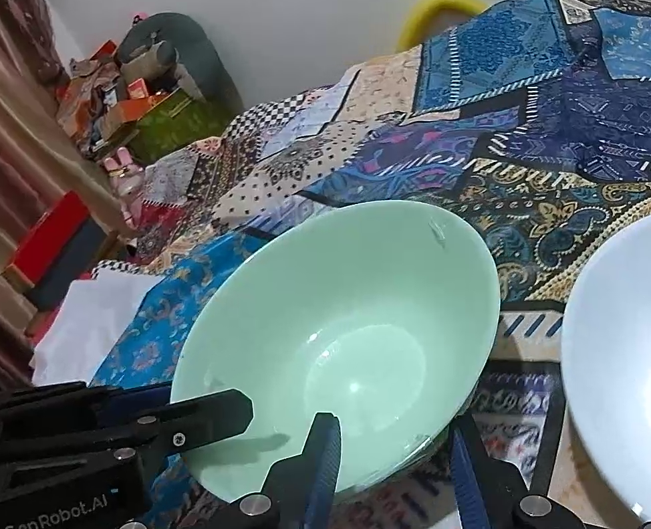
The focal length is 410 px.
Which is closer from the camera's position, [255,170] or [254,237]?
[254,237]

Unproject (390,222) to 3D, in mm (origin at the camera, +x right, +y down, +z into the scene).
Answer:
(30, -20, 192)

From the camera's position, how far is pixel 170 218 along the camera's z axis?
94.0cm

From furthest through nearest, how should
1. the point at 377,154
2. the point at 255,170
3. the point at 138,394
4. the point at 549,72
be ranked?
the point at 255,170 > the point at 549,72 > the point at 377,154 > the point at 138,394

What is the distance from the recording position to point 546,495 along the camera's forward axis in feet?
0.379

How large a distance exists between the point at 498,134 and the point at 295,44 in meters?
1.381

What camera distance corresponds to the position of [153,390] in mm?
171

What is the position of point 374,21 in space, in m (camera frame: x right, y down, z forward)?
(0.137, -0.878, 1.289)

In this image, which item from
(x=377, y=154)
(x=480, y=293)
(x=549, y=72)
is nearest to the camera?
(x=480, y=293)

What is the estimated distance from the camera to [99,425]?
0.152 metres

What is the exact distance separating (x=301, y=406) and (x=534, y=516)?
136 millimetres

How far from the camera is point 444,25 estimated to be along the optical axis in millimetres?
1207

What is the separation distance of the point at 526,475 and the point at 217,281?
28.6 cm

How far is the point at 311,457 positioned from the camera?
0.304 feet

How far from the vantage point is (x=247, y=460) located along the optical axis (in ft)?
0.530

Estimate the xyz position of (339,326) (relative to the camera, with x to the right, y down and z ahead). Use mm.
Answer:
(7, 30, 204)

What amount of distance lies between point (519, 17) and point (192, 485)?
27.08 inches

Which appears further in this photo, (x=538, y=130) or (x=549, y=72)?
(x=549, y=72)

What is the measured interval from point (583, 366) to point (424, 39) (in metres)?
1.441

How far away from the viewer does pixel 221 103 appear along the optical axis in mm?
1651

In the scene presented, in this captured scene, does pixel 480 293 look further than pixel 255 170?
No

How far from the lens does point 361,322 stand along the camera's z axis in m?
0.200

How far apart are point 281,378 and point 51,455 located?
0.390 ft
